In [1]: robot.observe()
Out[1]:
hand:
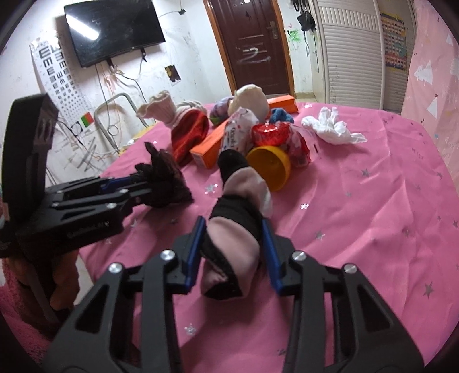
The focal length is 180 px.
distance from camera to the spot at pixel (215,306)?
9.8cm.
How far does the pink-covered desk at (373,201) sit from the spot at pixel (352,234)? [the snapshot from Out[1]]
4.3cm.
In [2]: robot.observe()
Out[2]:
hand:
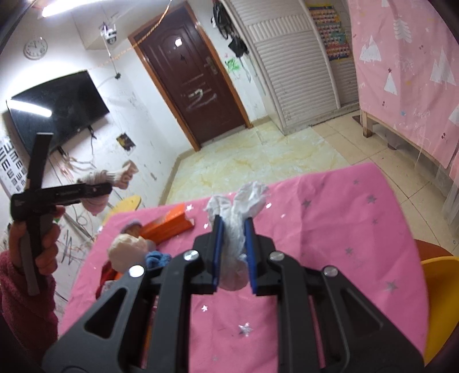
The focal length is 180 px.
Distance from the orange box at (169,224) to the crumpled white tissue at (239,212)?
15.8cm.
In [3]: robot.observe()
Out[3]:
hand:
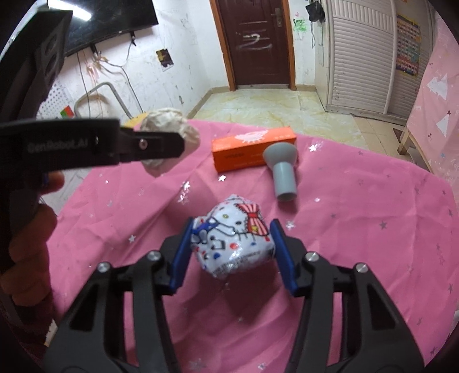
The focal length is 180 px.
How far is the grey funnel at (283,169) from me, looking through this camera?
15.2cm.
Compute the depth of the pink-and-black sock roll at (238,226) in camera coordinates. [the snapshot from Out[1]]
10.1cm.
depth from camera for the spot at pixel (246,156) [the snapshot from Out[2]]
185.4cm.
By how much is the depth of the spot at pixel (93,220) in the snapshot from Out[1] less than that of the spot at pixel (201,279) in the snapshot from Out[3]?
4.1cm.
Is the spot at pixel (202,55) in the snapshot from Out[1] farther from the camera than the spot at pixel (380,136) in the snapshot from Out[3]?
Yes.
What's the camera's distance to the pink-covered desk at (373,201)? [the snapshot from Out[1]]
12.2cm.
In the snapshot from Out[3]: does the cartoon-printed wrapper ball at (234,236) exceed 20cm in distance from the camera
No.
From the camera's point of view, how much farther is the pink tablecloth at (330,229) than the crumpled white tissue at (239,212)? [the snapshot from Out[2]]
3.0cm.
